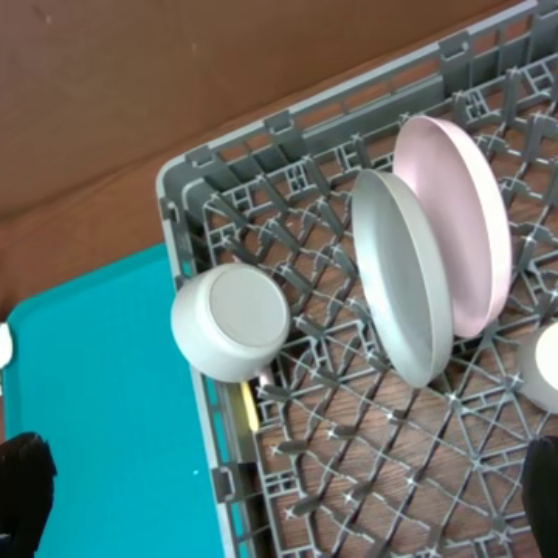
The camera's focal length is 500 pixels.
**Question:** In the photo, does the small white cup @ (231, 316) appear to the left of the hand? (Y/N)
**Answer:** Y

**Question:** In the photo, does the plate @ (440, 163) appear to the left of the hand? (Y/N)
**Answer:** N

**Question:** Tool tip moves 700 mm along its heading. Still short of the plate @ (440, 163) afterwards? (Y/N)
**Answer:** N

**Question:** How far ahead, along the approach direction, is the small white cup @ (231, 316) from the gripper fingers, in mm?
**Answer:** roughly 333 mm

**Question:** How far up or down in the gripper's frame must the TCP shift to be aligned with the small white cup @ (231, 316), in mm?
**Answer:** 154 mm down

